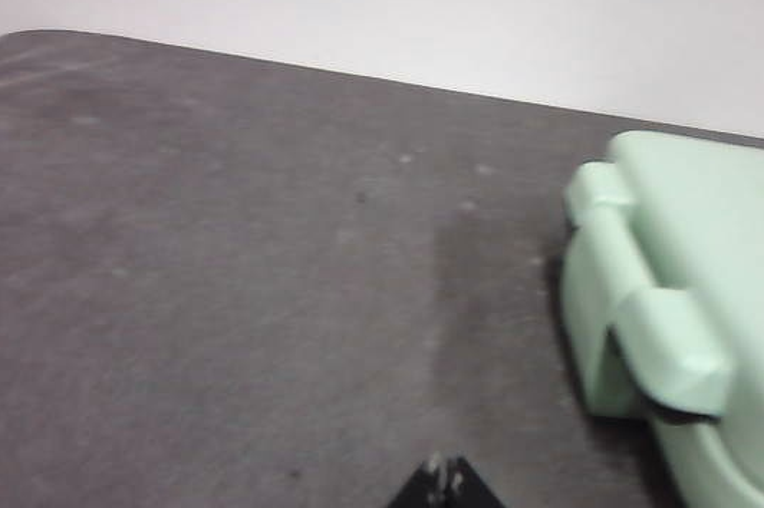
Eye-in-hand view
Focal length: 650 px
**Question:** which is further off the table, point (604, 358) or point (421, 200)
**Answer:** point (604, 358)

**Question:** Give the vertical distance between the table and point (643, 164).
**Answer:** 3.4 inches

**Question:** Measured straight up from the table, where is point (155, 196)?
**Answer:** 0.0 inches

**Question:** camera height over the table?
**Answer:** 8.0 inches

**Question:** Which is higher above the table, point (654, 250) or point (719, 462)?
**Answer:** point (654, 250)

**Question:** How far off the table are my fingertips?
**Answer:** 4.2 inches

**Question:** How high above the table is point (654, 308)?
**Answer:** 3.0 inches

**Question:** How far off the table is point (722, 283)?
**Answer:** 3.4 inches

